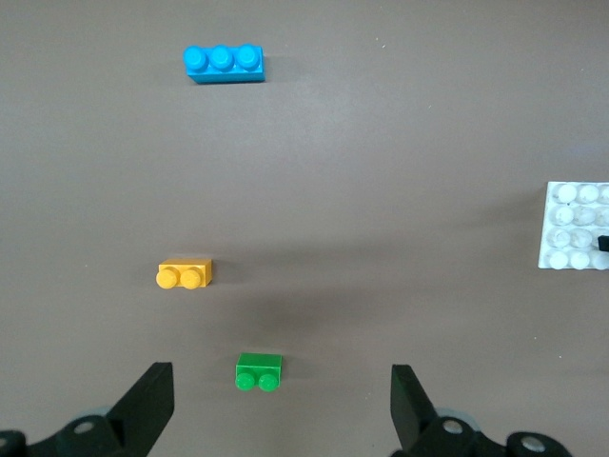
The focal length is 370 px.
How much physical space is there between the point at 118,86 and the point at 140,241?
0.696 feet

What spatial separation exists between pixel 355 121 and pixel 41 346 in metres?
0.567

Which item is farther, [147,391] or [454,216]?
[454,216]

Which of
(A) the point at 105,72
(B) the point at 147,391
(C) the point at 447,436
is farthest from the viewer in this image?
(A) the point at 105,72

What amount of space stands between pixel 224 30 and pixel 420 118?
28.7 cm

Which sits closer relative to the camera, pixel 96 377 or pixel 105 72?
pixel 105 72

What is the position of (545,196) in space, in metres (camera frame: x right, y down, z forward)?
(0.343, -0.052, 0.527)

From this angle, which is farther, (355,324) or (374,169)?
(355,324)

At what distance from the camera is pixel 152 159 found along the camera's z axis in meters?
0.507

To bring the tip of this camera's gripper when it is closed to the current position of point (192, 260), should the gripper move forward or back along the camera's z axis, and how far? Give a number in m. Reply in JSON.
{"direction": "forward", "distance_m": 0.354}

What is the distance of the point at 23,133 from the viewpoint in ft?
1.631

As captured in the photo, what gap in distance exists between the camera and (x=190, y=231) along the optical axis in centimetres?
52.5

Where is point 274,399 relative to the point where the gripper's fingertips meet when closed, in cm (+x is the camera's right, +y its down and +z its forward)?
(-4.1, 19.7, 40.6)

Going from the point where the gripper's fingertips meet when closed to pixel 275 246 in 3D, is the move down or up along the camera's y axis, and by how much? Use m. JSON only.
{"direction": "up", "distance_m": 0.043}

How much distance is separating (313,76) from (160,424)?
0.454 metres

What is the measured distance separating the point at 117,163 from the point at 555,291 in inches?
26.17

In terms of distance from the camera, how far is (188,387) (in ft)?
1.850

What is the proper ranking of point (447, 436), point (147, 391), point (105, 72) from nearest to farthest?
point (447, 436) < point (147, 391) < point (105, 72)

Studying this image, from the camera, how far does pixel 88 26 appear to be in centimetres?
47.7

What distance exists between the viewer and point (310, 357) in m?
0.560

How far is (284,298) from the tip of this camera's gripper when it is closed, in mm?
382

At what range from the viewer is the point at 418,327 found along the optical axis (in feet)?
1.823

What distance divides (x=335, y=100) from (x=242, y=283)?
0.289 m

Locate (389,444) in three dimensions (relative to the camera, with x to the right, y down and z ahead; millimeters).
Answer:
(132, 340, 588)

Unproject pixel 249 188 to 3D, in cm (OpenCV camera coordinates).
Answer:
(-8.1, -6.1, 51.7)

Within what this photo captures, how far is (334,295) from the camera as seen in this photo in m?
0.544

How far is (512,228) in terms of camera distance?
1.754 ft
